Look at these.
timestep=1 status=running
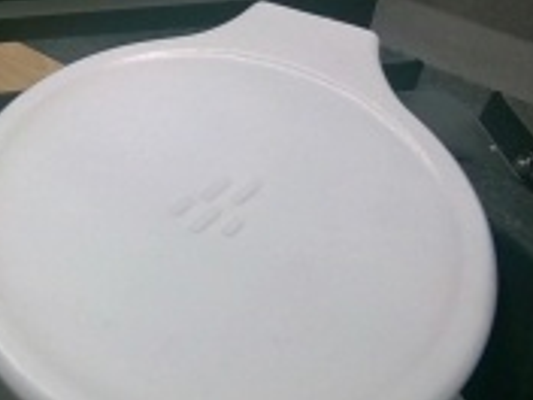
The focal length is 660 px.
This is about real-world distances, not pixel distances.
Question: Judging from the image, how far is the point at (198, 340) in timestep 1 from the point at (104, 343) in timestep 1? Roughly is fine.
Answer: 1 cm

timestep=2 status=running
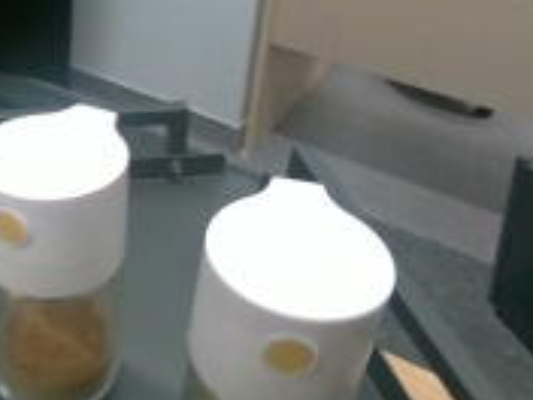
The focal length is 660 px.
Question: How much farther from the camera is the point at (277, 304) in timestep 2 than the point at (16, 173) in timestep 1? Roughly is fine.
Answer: 12 cm

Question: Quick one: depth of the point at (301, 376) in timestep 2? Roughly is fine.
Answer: 21 cm

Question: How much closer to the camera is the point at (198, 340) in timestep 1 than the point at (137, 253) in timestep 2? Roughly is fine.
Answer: 32 cm

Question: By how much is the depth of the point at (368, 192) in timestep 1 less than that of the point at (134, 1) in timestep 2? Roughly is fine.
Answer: 181 cm

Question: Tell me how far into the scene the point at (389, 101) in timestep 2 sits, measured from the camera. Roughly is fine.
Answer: 229 cm

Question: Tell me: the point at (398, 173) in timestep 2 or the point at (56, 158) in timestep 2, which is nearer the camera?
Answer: the point at (56, 158) in timestep 2

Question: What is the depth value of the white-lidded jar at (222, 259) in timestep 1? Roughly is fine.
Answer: 8 cm

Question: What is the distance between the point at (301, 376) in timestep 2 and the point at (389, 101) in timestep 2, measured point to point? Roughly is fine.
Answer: 216 cm

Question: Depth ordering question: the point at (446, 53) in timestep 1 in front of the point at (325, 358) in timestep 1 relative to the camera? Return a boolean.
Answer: false

